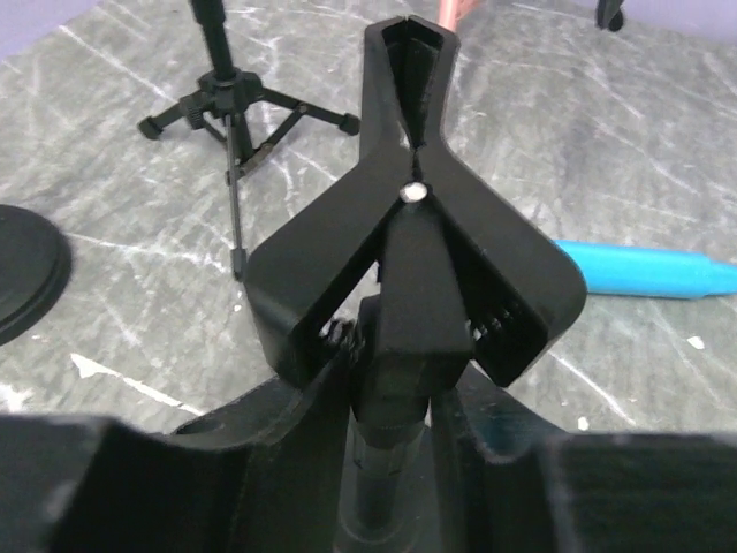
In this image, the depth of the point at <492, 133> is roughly 43.5 centimetres.
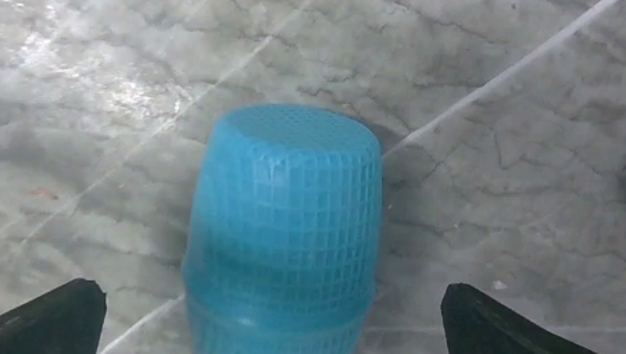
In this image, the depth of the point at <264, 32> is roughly 14.8 centimetres.
